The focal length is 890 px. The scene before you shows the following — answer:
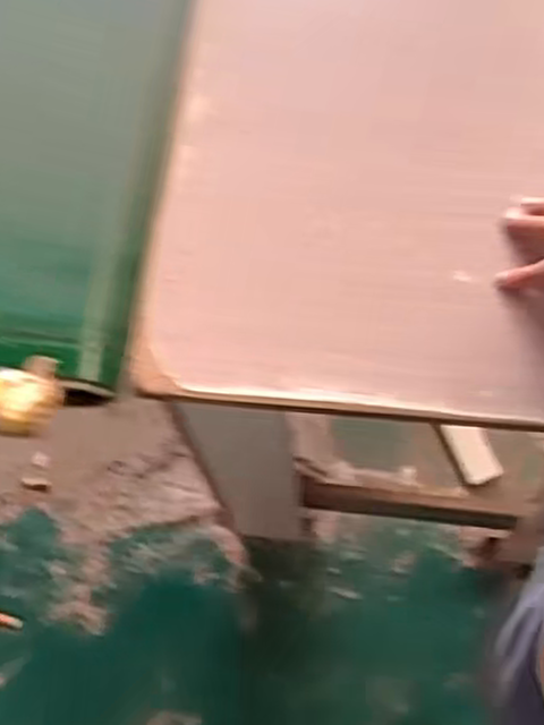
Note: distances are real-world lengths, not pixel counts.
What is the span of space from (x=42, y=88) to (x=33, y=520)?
0.898 m

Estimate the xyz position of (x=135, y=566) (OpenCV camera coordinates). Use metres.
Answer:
(-0.228, 0.340, 1.522)

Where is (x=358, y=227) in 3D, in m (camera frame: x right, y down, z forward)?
(0.083, -0.130, 0.842)

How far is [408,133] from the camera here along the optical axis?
0.903 metres

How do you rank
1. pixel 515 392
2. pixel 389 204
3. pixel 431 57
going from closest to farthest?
1. pixel 515 392
2. pixel 389 204
3. pixel 431 57

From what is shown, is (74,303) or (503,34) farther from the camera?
(503,34)

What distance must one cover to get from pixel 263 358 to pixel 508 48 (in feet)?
1.561

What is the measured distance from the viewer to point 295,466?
1551 mm

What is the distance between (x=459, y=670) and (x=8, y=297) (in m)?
1.001

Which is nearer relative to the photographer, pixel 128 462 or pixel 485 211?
pixel 485 211

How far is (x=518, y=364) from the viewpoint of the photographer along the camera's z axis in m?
0.780

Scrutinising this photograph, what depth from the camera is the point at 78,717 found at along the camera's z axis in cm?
141.7

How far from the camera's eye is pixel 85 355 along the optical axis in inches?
30.41

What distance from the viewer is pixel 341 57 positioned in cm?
95.0

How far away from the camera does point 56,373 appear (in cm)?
75.0

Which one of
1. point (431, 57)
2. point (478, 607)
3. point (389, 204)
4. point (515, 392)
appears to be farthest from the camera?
point (478, 607)

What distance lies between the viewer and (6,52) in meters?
0.845

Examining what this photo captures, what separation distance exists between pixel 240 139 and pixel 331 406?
29.6cm

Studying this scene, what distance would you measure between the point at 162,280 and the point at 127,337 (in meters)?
0.062

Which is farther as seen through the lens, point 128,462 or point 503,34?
point 128,462

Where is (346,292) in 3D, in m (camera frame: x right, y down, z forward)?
(0.069, -0.065, 0.816)

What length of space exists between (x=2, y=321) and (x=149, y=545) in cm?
84.0

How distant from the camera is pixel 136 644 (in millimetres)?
1463
